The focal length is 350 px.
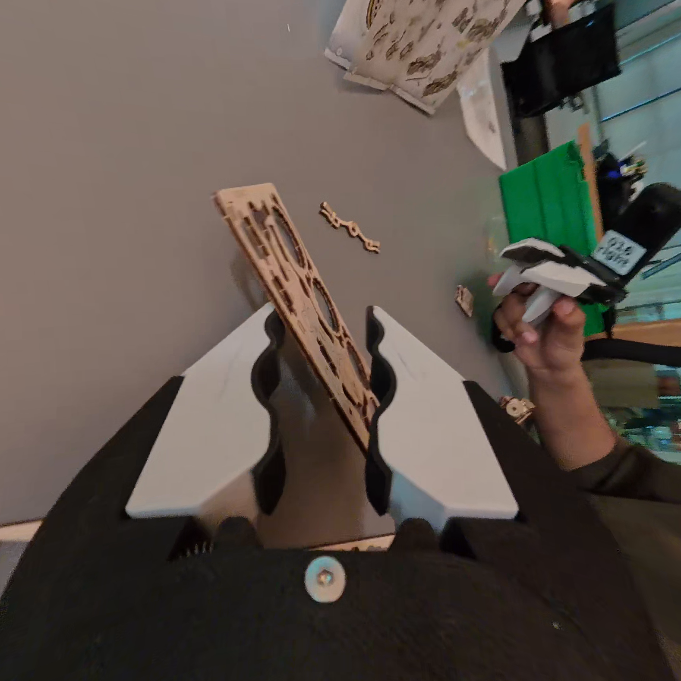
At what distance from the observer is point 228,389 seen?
8.9 cm

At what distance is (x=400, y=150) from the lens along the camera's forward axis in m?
0.31

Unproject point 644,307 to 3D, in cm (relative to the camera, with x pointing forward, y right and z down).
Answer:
(461.3, 387.8, -43.0)

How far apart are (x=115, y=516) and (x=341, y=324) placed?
13.9cm

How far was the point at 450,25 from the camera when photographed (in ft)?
0.93

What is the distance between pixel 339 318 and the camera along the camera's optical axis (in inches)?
7.39

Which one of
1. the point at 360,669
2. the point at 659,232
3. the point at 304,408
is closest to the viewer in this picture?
the point at 360,669

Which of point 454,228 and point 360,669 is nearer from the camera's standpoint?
point 360,669

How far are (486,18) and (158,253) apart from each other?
34.5 centimetres

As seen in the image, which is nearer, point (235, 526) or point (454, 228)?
point (235, 526)

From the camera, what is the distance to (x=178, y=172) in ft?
0.48

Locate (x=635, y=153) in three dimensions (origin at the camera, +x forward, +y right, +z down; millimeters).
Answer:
(2129, 1736, -1110)

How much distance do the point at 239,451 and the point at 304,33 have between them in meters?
0.27

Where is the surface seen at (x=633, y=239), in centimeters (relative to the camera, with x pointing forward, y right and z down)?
(34.5, 28.0, -9.7)

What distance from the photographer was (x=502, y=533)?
61mm

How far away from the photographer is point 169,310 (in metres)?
0.14

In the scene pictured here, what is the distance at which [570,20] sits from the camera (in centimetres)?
252.4

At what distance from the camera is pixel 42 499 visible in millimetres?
101

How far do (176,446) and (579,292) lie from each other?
13.03 inches

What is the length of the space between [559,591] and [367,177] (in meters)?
0.27

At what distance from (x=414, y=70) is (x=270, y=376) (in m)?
0.33

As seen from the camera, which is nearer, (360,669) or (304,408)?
(360,669)

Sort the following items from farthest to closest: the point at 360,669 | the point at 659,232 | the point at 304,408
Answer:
the point at 659,232
the point at 304,408
the point at 360,669
